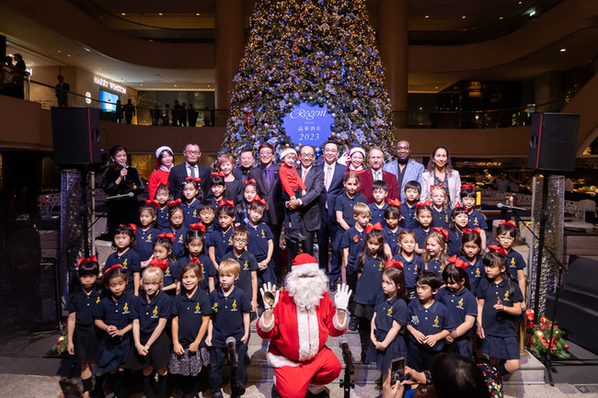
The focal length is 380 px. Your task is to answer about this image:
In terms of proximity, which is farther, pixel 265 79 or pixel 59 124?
pixel 265 79

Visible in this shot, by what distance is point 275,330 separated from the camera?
9.97ft

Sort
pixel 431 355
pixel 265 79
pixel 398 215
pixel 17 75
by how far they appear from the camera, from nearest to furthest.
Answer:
1. pixel 431 355
2. pixel 398 215
3. pixel 265 79
4. pixel 17 75

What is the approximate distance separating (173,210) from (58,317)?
2093 mm

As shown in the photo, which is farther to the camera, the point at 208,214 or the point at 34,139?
the point at 34,139

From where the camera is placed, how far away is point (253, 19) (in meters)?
8.12

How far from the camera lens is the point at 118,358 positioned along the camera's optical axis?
11.1ft

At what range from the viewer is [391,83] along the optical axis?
569 inches

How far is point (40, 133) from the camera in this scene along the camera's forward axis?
10891 millimetres

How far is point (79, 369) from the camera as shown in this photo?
3.88 m

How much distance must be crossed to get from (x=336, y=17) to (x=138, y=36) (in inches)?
498

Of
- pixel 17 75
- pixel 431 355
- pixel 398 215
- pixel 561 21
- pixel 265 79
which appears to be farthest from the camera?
pixel 561 21

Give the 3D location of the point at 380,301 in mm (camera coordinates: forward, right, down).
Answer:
(3438, 733, 920)

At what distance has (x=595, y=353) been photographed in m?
4.48

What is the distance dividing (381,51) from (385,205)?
11684mm

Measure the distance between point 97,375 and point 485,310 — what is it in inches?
141

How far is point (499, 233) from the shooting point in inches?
157

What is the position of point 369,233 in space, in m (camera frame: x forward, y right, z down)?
(3.89, 0.72, 0.36)

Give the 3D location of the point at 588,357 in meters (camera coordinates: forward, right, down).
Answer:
(4.40, 3.34, 1.82)

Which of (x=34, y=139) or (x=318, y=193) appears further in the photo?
(x=34, y=139)

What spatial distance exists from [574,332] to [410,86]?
674 inches

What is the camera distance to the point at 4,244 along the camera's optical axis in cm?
956

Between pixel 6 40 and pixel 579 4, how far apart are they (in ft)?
63.1
